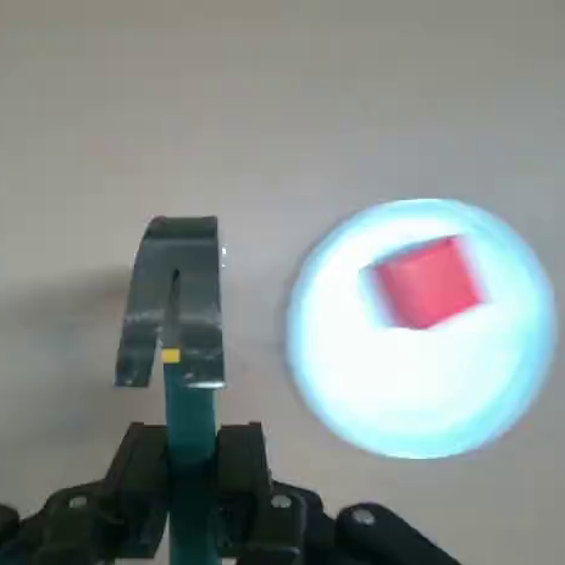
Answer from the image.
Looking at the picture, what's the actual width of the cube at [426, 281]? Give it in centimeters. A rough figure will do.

6 cm

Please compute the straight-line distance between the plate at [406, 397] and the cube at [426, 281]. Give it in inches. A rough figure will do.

It comes to 4 in.

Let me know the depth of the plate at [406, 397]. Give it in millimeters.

Depth: 344 mm.

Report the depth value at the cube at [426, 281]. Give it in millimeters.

It's 300 mm away.

